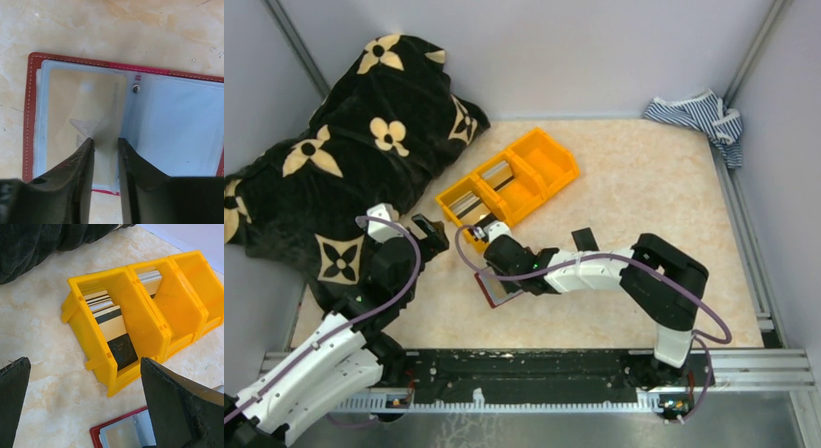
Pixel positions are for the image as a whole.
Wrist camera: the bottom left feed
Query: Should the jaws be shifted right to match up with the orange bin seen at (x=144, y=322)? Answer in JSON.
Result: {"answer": true}
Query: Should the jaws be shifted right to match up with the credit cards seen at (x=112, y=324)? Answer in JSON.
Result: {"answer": true}
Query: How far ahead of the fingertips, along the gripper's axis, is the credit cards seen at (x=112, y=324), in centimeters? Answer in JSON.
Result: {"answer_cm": 16.4}
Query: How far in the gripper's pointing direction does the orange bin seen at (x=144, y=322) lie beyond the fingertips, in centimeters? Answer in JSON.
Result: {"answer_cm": 15.4}
